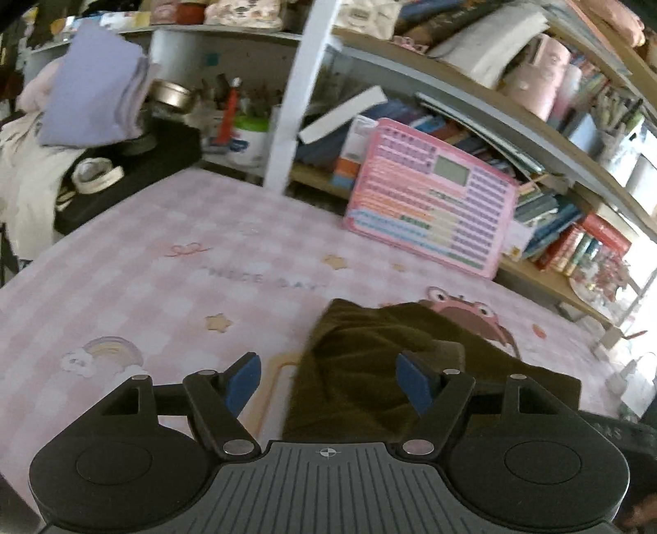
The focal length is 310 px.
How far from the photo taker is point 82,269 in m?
0.268

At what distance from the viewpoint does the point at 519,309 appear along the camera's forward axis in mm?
508

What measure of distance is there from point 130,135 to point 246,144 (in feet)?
0.799

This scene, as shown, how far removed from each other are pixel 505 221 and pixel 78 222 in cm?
71.2

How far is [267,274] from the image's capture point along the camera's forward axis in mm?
365

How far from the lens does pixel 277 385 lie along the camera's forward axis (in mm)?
256

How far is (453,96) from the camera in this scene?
0.519 meters

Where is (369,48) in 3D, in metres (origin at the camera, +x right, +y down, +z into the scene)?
(0.072, -0.424, 0.433)

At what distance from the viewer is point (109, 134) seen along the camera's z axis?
0.338 metres

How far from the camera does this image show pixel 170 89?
47.5cm

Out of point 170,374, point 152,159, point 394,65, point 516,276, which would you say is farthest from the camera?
point 516,276

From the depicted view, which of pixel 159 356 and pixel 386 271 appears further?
pixel 386 271

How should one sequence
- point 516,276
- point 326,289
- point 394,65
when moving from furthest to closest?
point 516,276 → point 394,65 → point 326,289

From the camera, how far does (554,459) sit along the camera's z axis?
4.6 centimetres

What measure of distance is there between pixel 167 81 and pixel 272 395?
62.1 centimetres

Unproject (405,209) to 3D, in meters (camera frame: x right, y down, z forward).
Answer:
(0.130, -0.128, 0.503)

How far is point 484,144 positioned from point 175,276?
56.1 centimetres

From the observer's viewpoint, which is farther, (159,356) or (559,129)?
(559,129)

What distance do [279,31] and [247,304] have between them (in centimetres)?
50.2

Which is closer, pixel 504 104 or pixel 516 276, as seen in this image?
pixel 504 104

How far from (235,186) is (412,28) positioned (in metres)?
0.441

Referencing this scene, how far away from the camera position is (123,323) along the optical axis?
244 mm

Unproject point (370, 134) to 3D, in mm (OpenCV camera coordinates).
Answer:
(69, -256, 480)
